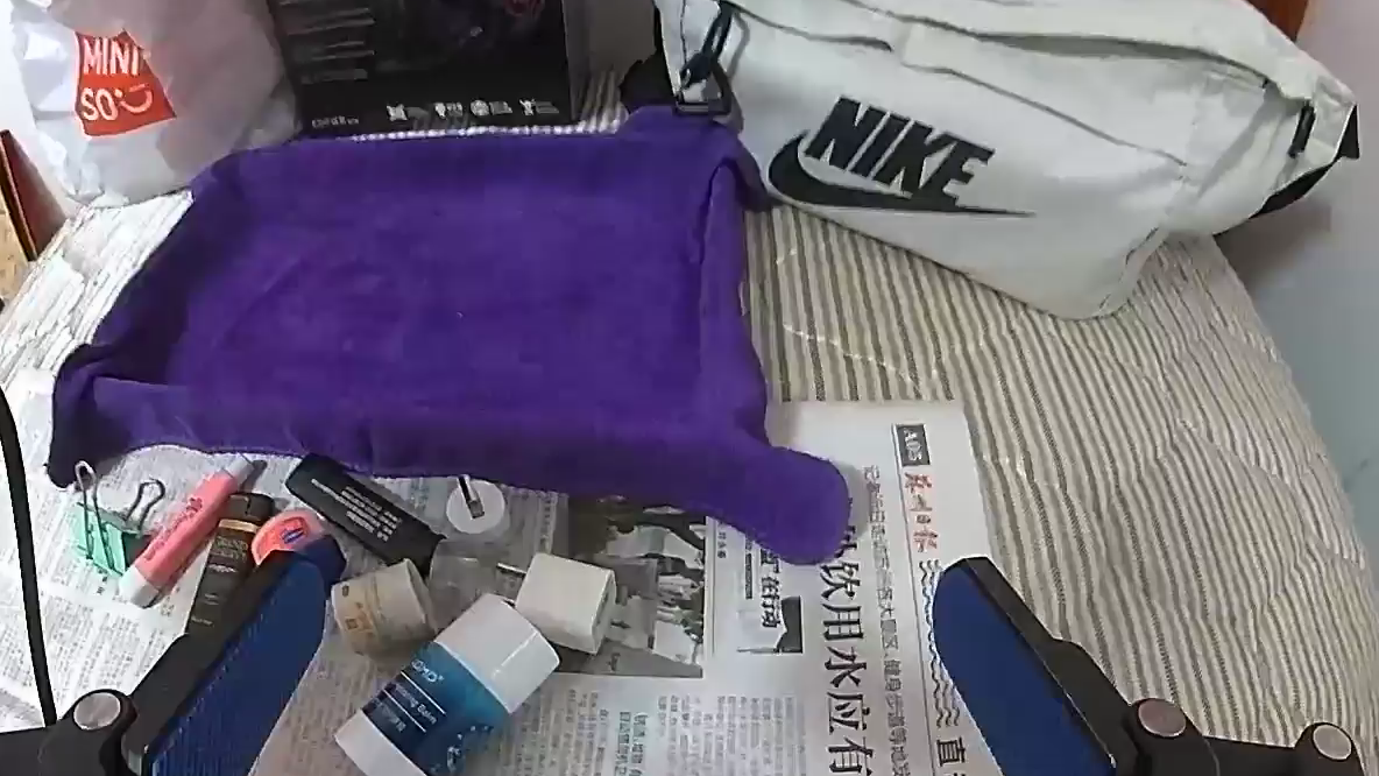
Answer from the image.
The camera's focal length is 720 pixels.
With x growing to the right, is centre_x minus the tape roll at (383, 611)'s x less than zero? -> no
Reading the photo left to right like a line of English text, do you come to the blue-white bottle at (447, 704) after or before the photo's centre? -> before
